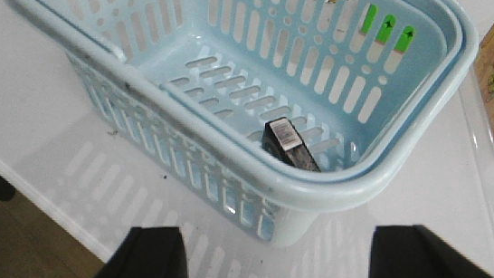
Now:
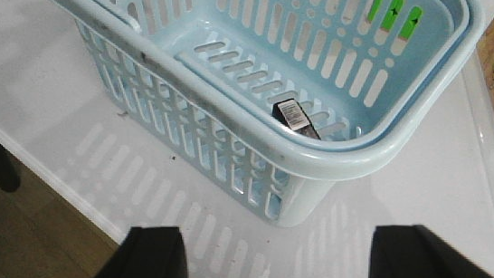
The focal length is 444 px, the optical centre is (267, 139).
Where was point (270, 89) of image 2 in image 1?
[263, 104]
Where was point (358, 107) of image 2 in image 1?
[352, 122]
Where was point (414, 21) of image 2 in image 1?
[407, 38]
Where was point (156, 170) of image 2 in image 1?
[147, 190]
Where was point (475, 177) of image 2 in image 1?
[471, 193]
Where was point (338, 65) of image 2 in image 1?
[331, 81]
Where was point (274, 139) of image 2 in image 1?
[262, 172]
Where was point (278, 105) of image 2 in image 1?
[269, 124]
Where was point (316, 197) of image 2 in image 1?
[308, 221]
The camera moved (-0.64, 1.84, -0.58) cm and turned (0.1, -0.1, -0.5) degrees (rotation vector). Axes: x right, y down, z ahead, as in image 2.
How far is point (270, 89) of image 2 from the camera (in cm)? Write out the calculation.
Same point in image 1: (263, 104)
Lens distortion: small
Without the rotation = (263, 104) rotated by (-0.1, 0.1, 0.5) degrees = (264, 105)
Parallax in y = 105 − 89 = 16 px
Pixels from centre = 105 − 139 = -34 px
Depth = (focal length × move down − pixels from centre × move ahead) / parallax = (444 × 1.84 − (-34) × (-0.58)) / 16 = (816.96 − 19.72) / 16 = 797.24 / 16 = 49.8 cm
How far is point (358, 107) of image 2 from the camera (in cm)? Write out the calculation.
Same point in image 1: (352, 122)
Lens distortion: small
Without the rotation = (352, 122) rotated by (-0.1, 0.1, 0.5) degrees = (353, 124)
Parallax in y = 124 − 107 = 17 px
Pixels from centre = 124 − 139 = -15 px
Depth = (focal length × move down − pixels from centre × move ahead) / parallax = (444 × 1.84 − (-15) × (-0.58)) / 17 = (816.96 − 8.7) / 17 = 808.26 / 17 = 47.5 cm
